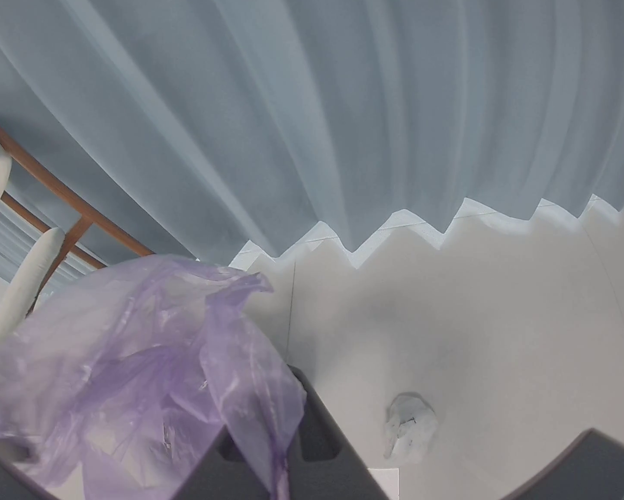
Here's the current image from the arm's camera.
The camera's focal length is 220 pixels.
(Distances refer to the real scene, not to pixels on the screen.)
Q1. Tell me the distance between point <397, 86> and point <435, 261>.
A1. Point <435, 261> lies at a distance from point <397, 86> of about 34.9 cm.

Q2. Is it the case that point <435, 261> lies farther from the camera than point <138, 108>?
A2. yes

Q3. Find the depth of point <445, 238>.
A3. Point <445, 238> lies at roughly 48.1 cm from the camera.

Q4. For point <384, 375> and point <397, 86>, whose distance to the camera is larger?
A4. In terms of distance to the camera, between point <384, 375> and point <397, 86> the larger belongs to point <384, 375>.

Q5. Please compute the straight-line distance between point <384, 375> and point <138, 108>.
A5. Measured in 3D, the distance from point <384, 375> to point <138, 108> is 68.5 cm.

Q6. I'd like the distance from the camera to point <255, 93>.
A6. In this image, the depth of point <255, 93> is roughly 31.9 cm.

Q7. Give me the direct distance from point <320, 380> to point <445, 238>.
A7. Straight-line distance, point <320, 380> to point <445, 238>: 41.2 cm.

